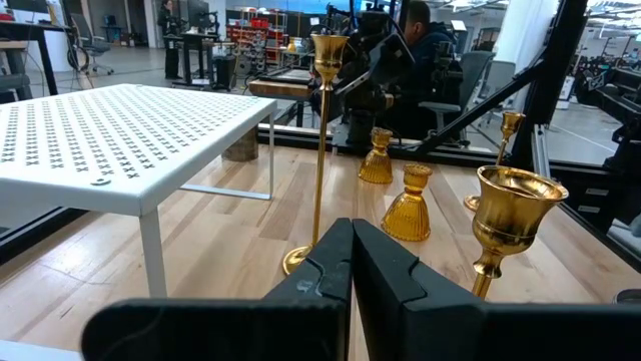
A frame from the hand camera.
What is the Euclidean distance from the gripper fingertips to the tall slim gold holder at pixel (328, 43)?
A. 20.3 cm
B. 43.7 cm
A
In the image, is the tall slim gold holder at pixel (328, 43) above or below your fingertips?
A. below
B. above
B
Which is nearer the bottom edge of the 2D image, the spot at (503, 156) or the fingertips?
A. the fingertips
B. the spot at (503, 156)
A
